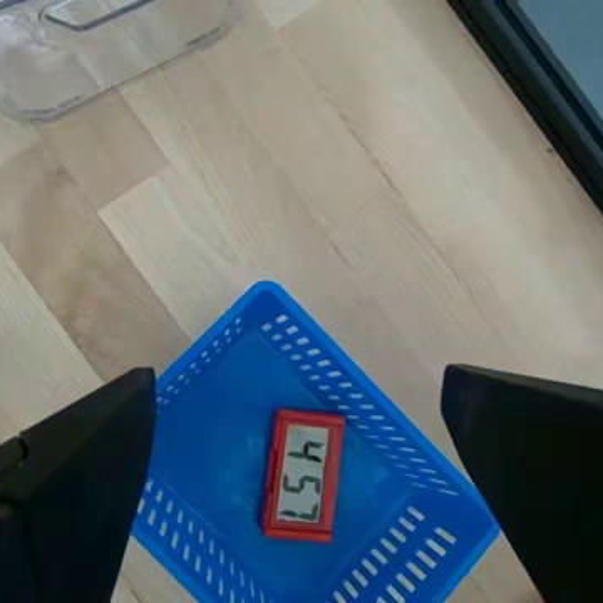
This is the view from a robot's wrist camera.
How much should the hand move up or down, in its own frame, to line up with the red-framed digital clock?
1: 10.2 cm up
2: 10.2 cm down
2: 10.2 cm down
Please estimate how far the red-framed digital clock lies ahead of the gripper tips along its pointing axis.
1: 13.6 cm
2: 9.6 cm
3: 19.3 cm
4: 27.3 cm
1: 13.6 cm
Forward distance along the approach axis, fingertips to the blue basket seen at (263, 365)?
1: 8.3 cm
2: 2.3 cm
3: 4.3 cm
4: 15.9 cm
4: 15.9 cm
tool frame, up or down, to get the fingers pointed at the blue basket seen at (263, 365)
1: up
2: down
2: down
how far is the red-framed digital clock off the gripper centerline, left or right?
1.5 cm right
